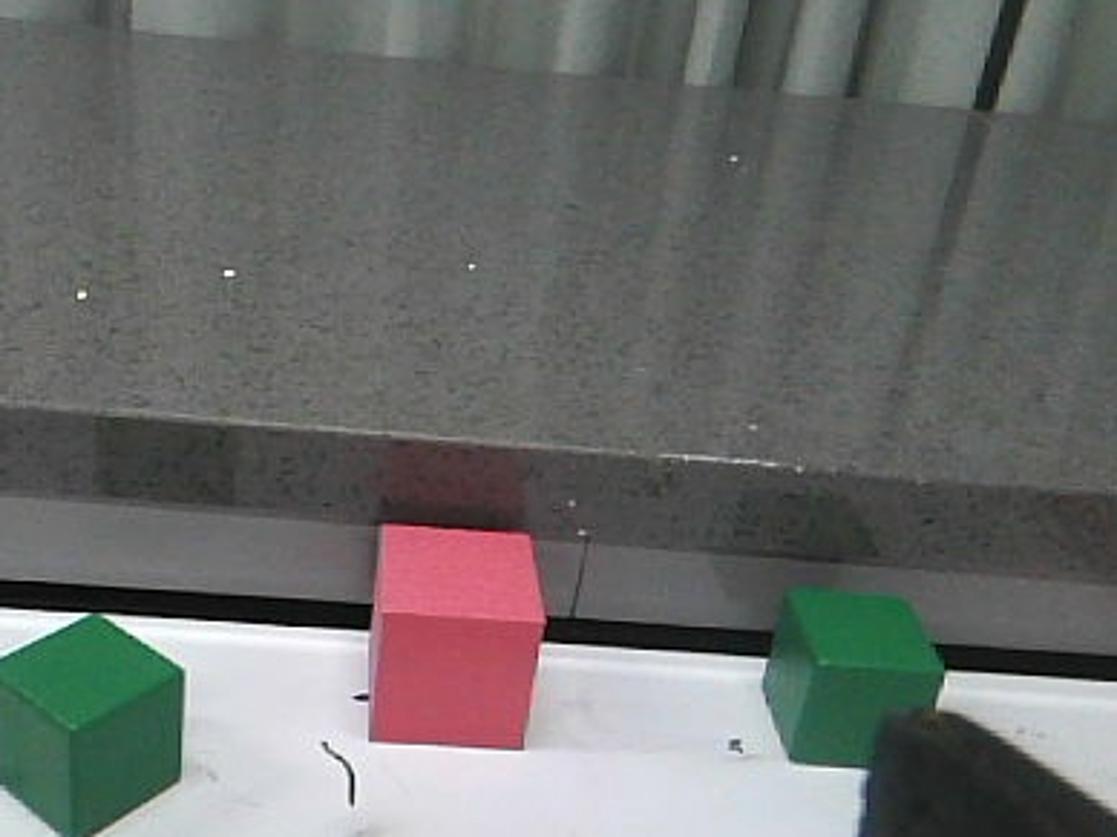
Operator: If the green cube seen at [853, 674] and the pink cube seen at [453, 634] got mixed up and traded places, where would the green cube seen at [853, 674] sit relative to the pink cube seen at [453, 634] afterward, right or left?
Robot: left
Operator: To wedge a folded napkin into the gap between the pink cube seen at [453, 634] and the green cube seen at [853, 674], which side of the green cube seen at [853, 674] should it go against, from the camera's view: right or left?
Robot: left
